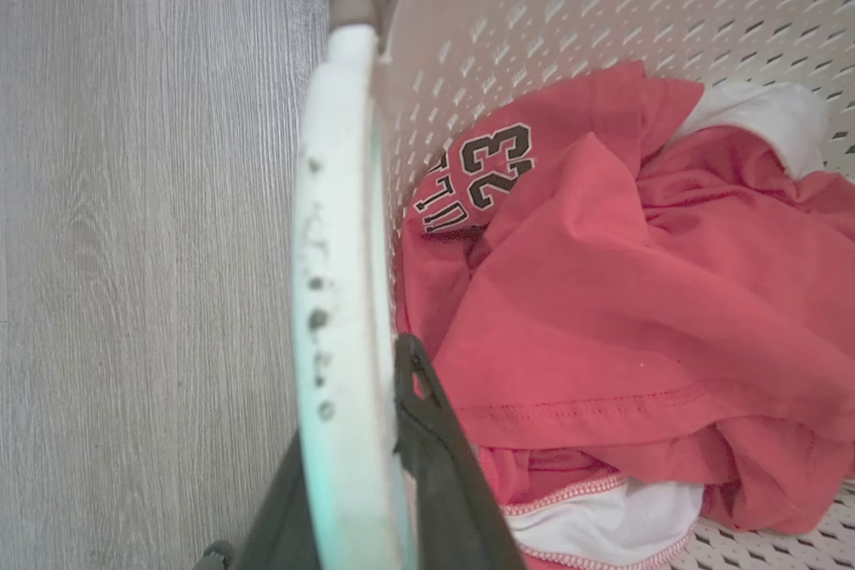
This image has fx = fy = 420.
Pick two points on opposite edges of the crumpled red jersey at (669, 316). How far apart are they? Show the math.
Physical size ≈ 16.4 cm
Edge pixels: (652, 482), (693, 83)
Apparent size = √((693 − 652)² + (482 − 83)²) = 401 px
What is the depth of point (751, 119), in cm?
16.8
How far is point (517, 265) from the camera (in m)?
0.136
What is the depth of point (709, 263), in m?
0.146
